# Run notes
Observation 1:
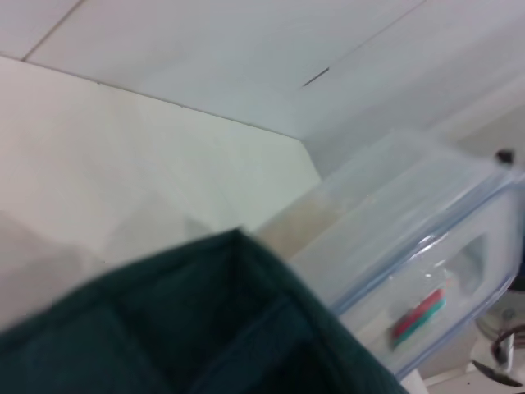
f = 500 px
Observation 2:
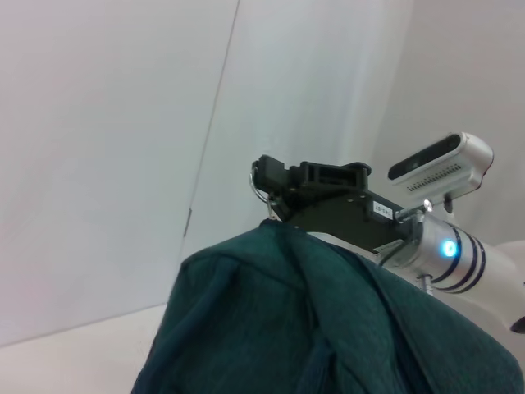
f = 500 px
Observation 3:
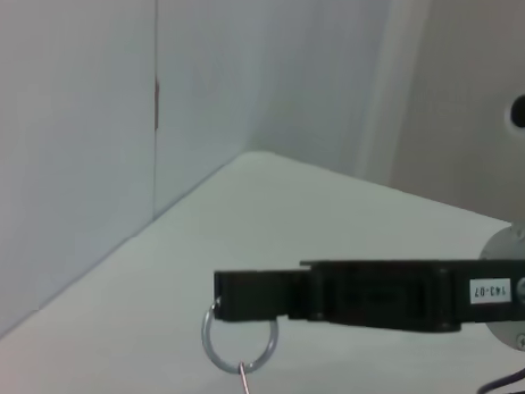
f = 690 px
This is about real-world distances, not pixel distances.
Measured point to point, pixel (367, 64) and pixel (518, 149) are 43.7 cm apart.
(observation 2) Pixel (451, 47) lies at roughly 136.2 cm from the camera.
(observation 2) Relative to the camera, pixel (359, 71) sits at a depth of 119.7 cm.
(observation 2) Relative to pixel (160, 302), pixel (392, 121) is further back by 72.2 cm.
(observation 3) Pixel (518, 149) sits 139.7 cm from the camera.
